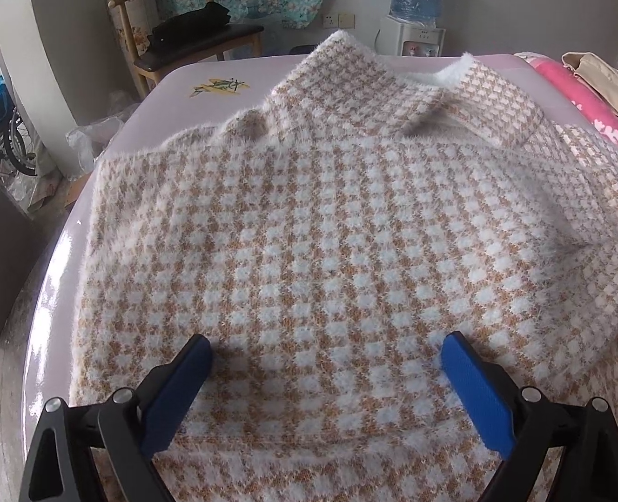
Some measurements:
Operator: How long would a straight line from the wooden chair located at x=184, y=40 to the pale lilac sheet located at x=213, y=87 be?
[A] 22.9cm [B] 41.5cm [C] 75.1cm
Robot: C
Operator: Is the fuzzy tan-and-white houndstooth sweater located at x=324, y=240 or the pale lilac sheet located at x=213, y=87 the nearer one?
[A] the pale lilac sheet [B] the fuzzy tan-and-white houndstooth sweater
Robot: B
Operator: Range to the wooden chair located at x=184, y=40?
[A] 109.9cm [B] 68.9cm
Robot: B
